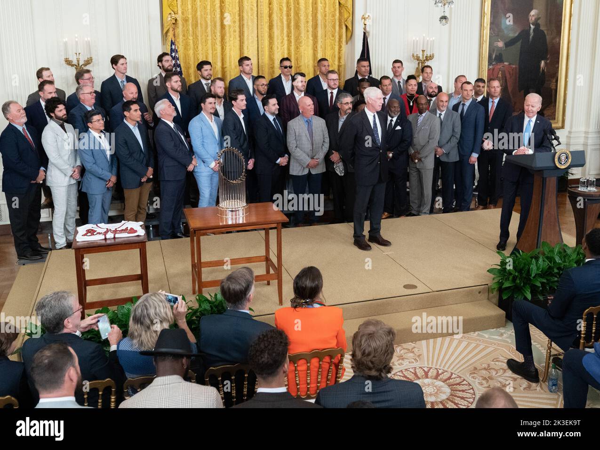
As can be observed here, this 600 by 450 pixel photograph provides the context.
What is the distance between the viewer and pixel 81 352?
361 centimetres

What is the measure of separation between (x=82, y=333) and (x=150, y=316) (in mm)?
1107

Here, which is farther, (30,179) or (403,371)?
(30,179)

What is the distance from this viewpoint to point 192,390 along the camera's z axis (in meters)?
3.07

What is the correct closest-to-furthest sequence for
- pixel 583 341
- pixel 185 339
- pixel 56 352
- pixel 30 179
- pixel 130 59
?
pixel 56 352 → pixel 185 339 → pixel 583 341 → pixel 30 179 → pixel 130 59

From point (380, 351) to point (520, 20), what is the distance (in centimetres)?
938

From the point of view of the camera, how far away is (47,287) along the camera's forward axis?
242 inches

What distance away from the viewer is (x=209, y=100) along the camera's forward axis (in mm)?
7630

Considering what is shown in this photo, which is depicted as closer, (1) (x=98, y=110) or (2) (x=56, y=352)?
(2) (x=56, y=352)

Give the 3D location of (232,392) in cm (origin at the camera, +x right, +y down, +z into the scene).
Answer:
(-37, 92, 355)

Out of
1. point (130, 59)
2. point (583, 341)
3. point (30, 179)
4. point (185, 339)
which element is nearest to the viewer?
point (185, 339)

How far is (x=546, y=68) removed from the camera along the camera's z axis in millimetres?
11339

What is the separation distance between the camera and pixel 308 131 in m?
8.14

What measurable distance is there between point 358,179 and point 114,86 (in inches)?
137

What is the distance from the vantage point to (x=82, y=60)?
28.0 ft

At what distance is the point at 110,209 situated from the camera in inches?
350

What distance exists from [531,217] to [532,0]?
6046 millimetres

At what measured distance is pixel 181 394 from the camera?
302cm

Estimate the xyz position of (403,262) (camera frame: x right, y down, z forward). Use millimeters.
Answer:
(1087, 398, 6757)

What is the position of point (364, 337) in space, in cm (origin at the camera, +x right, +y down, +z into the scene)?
(33, 57, 327)

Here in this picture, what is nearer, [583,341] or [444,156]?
[583,341]

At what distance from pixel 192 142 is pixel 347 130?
1977 mm

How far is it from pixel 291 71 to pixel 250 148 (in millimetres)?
1643
